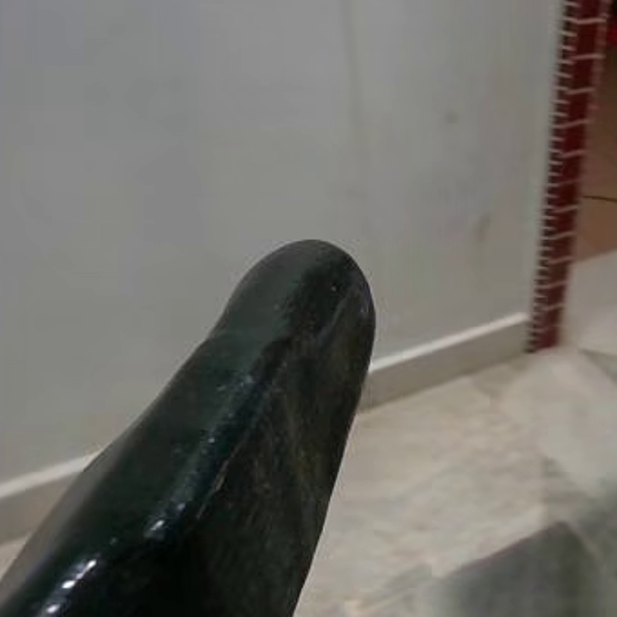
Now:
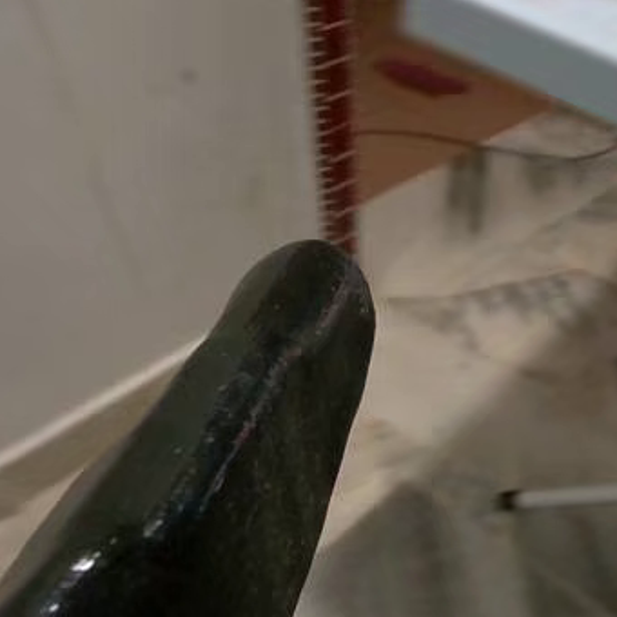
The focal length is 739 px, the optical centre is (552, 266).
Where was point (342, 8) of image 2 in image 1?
[588, 77]
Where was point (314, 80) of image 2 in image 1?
[553, 137]
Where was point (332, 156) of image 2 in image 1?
[557, 208]
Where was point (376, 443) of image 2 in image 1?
[542, 479]
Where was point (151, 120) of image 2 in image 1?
[415, 151]
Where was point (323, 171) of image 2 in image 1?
[546, 219]
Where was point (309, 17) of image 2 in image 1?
[558, 81]
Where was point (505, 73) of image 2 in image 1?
out of view
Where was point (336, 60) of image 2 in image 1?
[575, 122]
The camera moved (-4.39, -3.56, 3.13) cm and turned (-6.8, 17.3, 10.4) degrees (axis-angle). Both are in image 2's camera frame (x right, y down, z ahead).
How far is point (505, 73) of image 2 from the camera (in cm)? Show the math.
In image 1: out of view, so can't triangulate
Depth ≈ 45.9 cm
